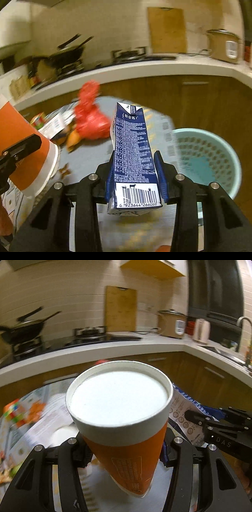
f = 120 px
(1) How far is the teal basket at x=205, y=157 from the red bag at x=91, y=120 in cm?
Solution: 37.4
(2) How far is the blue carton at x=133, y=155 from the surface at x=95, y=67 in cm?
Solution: 54.3
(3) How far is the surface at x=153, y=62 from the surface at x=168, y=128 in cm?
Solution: 30.5
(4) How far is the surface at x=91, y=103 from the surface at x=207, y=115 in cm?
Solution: 62.4
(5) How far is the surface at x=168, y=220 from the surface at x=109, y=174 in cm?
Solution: 12.8
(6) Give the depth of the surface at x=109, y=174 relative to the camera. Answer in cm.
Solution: 8.4
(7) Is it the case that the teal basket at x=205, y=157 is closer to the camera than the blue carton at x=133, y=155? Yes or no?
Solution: No
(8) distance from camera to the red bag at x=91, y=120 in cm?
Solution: 24.9
